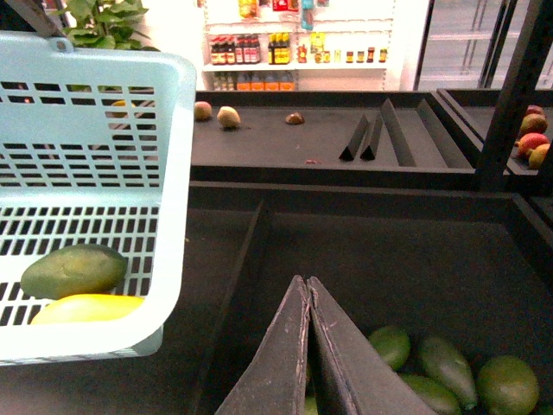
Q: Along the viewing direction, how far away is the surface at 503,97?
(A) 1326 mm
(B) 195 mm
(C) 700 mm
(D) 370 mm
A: C
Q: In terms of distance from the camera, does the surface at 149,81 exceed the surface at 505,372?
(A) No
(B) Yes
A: A
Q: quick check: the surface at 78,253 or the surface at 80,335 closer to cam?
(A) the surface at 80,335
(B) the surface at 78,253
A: A
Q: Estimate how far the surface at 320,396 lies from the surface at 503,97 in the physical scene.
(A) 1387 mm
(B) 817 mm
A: B
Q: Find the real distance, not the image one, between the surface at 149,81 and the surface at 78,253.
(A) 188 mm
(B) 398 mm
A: A
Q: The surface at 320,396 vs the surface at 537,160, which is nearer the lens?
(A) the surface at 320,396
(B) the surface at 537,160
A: A
